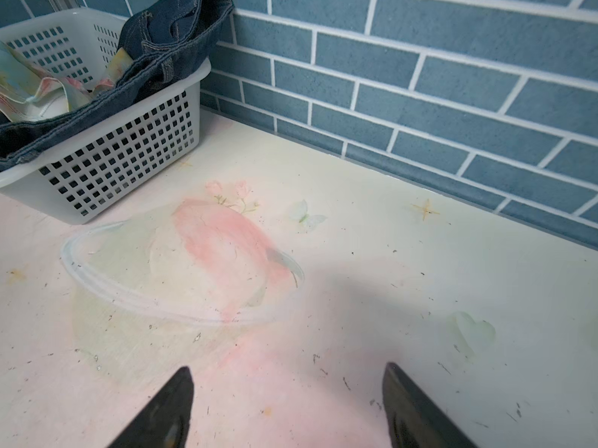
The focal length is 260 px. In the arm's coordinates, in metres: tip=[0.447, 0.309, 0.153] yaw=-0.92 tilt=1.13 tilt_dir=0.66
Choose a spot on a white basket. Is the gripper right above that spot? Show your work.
White basket: pixel (99, 164)
Where the gripper would land: (283, 413)
Error right in the picture: about -0.191 m
Error up in the picture: about 0.202 m
Picture right, in the arm's axes = (cos(yaw), sin(yaw)) = (cos(-0.92), sin(-0.92)) = (0.606, -0.796)
Picture up, in the arm's axes = (-sin(yaw), cos(yaw)) = (0.796, 0.606)
Move = error right * picture right + error up * picture up = -0.191 * (0.606, -0.796) + 0.202 * (0.796, 0.606) = (0.045, 0.274) m
Goal = tip + move = (0.447, 0.309) + (0.045, 0.274) = (0.492, 0.583) m
Length of the move = sqrt(0.045^2 + 0.274^2) = 0.278 m
Lined up (within 0.02 m)? 0.278 >= 0.02, so no
